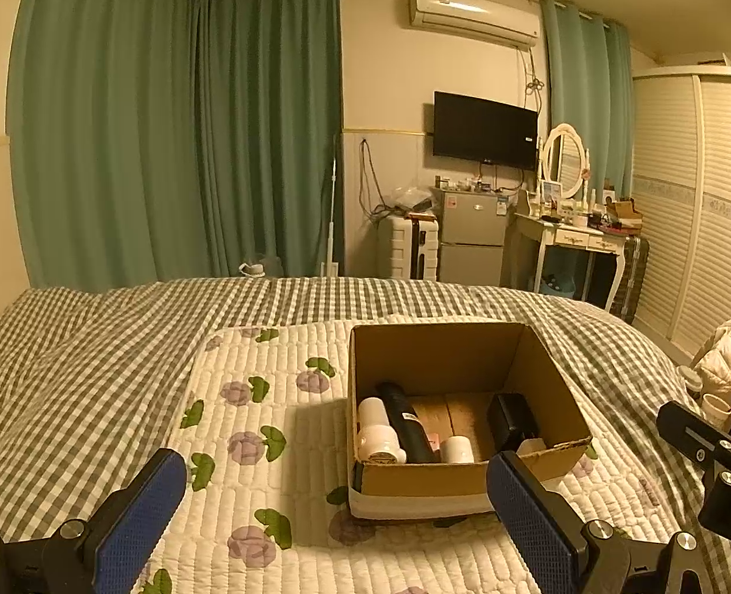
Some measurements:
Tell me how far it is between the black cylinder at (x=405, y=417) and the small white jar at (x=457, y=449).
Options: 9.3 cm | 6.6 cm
6.6 cm
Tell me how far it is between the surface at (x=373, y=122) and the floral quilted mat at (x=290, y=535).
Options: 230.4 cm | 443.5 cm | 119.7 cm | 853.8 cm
230.4 cm
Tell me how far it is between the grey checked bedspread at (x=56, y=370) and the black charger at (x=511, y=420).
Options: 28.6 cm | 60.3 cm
60.3 cm
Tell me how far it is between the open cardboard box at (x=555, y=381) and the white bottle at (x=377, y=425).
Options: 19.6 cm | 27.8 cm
19.6 cm
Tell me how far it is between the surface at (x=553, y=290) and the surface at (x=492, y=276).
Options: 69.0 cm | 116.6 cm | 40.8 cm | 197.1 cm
40.8 cm
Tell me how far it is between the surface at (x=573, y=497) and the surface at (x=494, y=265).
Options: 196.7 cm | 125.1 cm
196.7 cm
